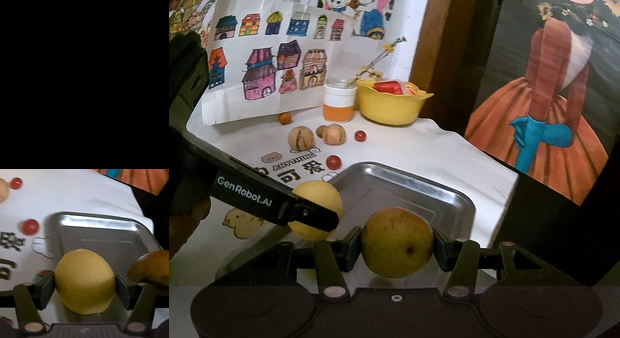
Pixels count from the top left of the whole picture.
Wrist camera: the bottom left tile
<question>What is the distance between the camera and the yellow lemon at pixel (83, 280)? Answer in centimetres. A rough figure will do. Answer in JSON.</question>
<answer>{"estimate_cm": 14}</answer>
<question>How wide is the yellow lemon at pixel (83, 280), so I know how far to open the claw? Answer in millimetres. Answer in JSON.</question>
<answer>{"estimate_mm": 51}</answer>
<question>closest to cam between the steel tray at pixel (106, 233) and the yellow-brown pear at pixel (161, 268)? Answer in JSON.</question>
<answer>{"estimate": "yellow-brown pear"}</answer>
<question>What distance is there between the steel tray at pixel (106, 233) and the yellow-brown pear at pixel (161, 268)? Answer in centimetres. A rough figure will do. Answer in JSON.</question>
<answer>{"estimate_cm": 16}</answer>
